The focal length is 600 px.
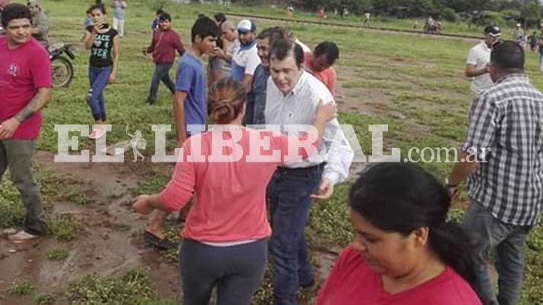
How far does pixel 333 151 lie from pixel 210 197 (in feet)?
3.47

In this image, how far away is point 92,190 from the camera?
646 centimetres

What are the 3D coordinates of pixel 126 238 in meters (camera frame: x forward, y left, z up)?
(5.37, 1.30, -0.77)

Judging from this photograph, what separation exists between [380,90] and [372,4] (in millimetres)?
42521

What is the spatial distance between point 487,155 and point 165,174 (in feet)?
13.9

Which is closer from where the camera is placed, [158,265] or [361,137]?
[158,265]

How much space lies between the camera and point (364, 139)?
30.3 ft

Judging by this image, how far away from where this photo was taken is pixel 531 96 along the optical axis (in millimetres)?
3584

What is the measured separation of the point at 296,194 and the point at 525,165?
1400 millimetres

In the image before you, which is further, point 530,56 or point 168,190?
point 530,56

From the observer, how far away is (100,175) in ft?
22.7

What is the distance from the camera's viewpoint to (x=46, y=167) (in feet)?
23.1

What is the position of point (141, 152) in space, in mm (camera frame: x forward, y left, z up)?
(7844, 1699, -5)

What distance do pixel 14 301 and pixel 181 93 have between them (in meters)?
1.93

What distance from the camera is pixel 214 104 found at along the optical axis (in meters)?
2.88

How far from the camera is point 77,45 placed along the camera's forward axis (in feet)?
54.8

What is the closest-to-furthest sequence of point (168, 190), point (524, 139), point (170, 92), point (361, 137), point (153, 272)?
point (168, 190) < point (524, 139) < point (153, 272) < point (361, 137) < point (170, 92)

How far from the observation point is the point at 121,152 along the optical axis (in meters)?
7.76

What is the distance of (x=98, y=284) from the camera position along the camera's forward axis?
4.40 m

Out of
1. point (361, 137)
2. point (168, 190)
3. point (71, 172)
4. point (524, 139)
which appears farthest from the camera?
point (361, 137)

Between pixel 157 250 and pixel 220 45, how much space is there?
3.13 metres

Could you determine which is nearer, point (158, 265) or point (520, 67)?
point (520, 67)

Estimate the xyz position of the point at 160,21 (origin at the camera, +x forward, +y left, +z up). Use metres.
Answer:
(10.17, 1.88, 2.22)
